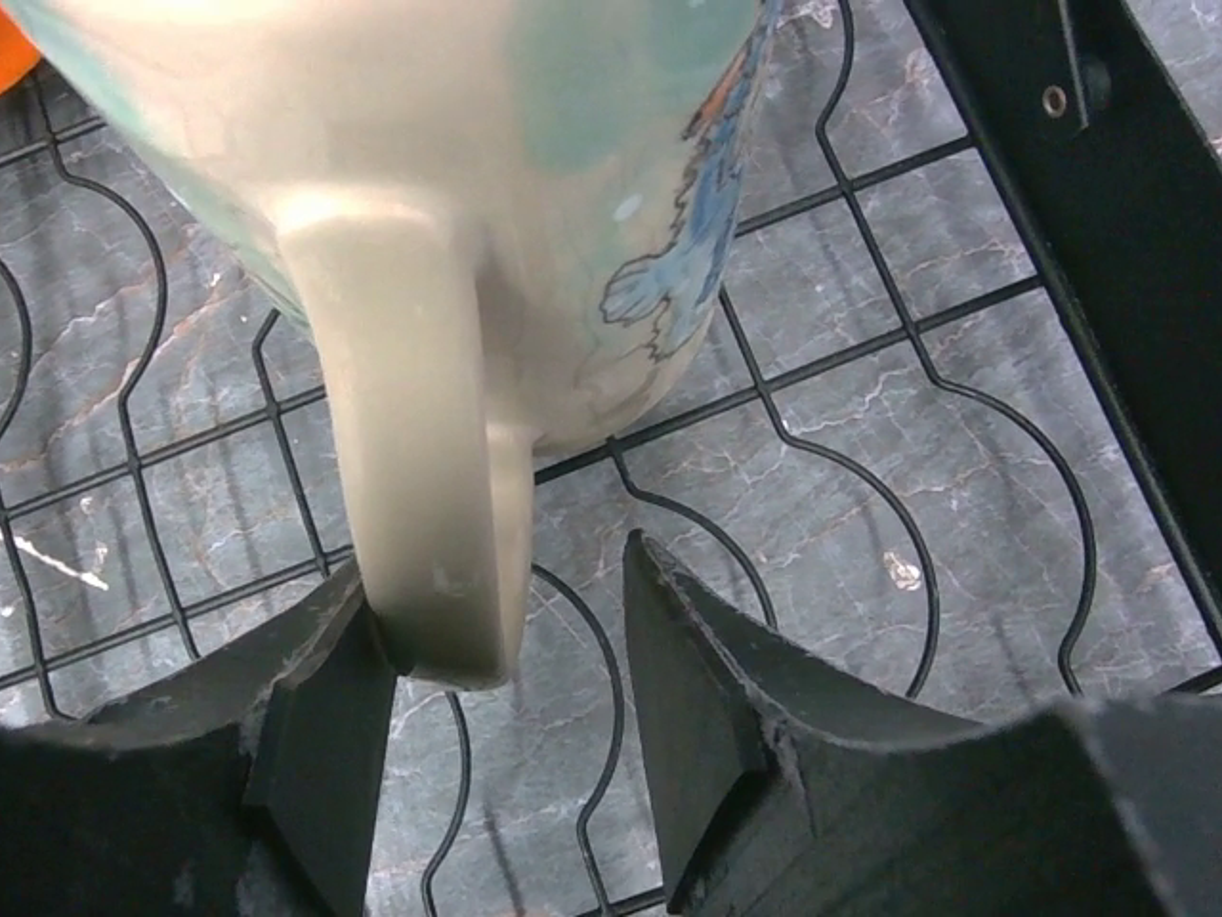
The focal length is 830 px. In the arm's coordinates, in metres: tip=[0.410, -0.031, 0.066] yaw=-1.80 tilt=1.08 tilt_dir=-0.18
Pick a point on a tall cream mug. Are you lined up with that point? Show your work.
Tall cream mug: at (455, 161)
Going straight down, the gripper lands at: (512, 554)
Error right in the picture ≈ 0.002 m
Error up in the picture ≈ 0.028 m
Picture right, in the arm's axes = (cos(yaw), sin(yaw)) = (cos(-1.80), sin(-1.80)) = (-0.227, -0.974)
Picture up, in the arm's axes = (-sin(yaw), cos(yaw)) = (0.974, -0.227)
Move = error right * picture right + error up * picture up = 0.002 * (-0.227, -0.974) + 0.028 * (0.974, -0.227) = (0.027, -0.008) m
New position = tip + move = (0.410, -0.031) + (0.027, -0.008) = (0.437, -0.039) m
Distance to move = sqrt(0.027^2 + (-0.008)^2) = 0.028 m
Lined up (within 0.02 m)? 0.028 >= 0.02, so no
